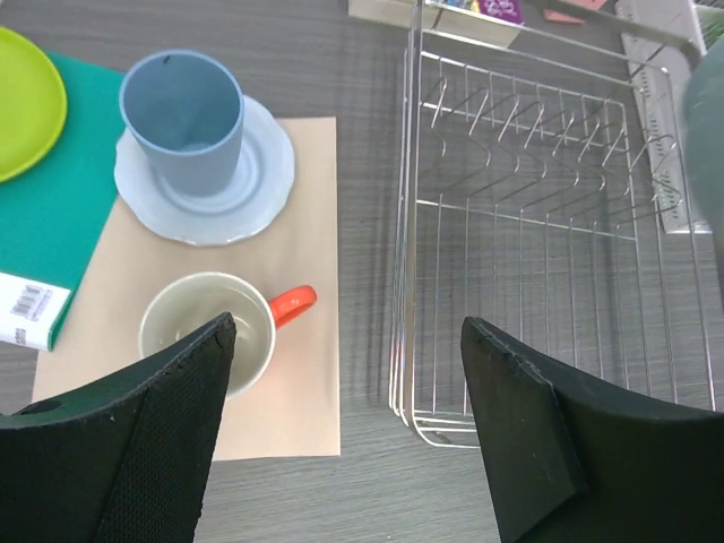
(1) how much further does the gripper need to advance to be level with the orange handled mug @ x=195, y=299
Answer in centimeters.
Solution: about 10.1 cm
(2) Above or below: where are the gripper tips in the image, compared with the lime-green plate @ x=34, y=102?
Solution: below
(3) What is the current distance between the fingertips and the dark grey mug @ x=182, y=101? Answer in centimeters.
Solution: about 27.3 cm
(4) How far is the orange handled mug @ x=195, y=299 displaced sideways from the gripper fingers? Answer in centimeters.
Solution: 11.1 cm to the left
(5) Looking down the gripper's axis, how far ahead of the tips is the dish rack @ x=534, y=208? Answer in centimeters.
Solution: about 28.4 cm
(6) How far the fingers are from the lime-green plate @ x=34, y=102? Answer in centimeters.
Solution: about 38.0 cm
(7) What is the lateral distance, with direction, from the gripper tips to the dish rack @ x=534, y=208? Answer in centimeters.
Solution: 19.4 cm to the right
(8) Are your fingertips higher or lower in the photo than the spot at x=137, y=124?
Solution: lower
